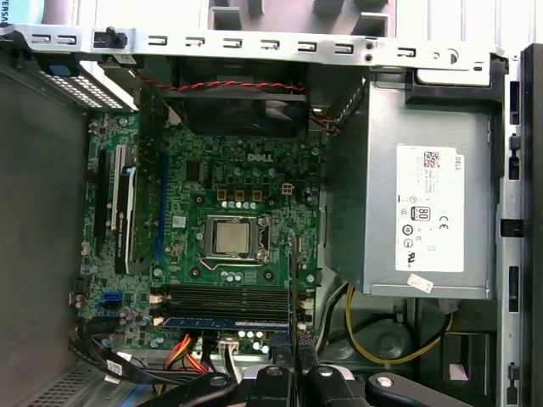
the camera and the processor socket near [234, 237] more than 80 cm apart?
No.

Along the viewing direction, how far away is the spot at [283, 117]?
About 26.7 cm.

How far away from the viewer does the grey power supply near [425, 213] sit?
About 20.8 cm.

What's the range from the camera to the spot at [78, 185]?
About 34.0 cm.

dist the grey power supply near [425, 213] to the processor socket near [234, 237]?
About 19.0 cm.

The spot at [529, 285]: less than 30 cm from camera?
Yes.

